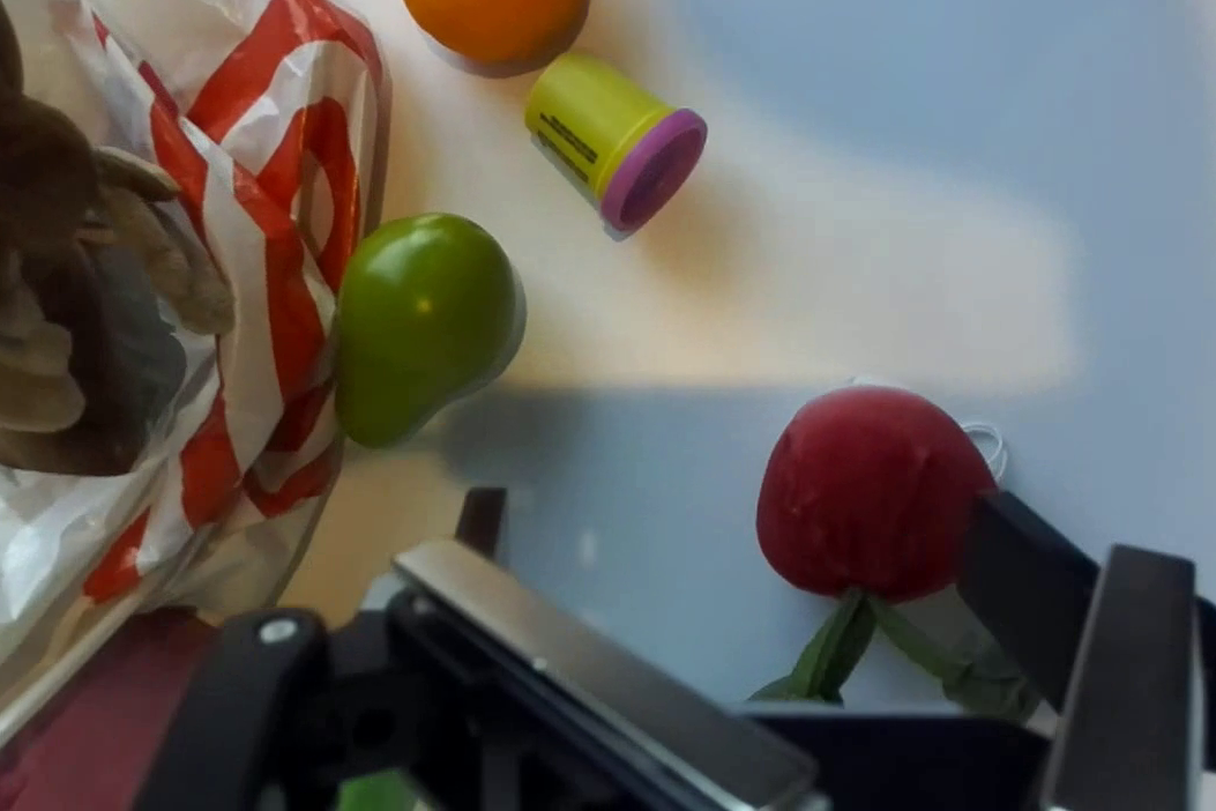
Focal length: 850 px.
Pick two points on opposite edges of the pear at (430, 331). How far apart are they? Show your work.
Physical size ≈ 8.0 cm
Edge pixels: (430, 214), (430, 419)
Apparent size = 419 − 214 = 205 px
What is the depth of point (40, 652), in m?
0.28
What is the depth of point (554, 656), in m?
0.09
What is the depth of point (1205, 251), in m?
0.31
